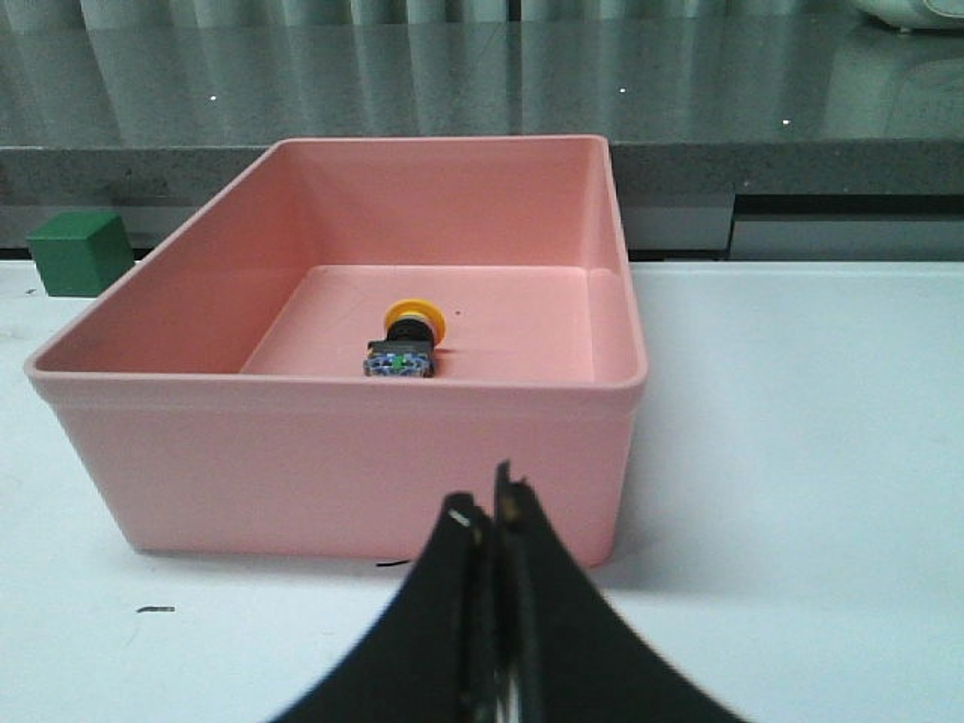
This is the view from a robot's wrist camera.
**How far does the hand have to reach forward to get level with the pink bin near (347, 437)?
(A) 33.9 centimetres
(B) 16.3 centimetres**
(B) 16.3 centimetres

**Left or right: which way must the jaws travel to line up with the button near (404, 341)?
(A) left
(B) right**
(A) left

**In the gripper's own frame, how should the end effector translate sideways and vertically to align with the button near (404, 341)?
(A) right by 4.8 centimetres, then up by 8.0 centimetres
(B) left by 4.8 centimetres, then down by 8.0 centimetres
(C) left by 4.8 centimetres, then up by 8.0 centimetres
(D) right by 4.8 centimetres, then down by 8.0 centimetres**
(B) left by 4.8 centimetres, then down by 8.0 centimetres

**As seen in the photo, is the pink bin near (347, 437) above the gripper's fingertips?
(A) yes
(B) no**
(A) yes

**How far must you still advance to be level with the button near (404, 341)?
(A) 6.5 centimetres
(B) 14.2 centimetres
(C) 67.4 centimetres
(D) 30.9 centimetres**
(D) 30.9 centimetres

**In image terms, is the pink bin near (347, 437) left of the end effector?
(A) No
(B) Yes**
(B) Yes

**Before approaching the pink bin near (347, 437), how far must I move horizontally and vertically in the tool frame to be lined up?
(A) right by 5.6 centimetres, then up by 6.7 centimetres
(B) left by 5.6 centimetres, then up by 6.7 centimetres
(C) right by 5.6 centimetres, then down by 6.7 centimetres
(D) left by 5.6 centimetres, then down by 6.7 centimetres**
(D) left by 5.6 centimetres, then down by 6.7 centimetres

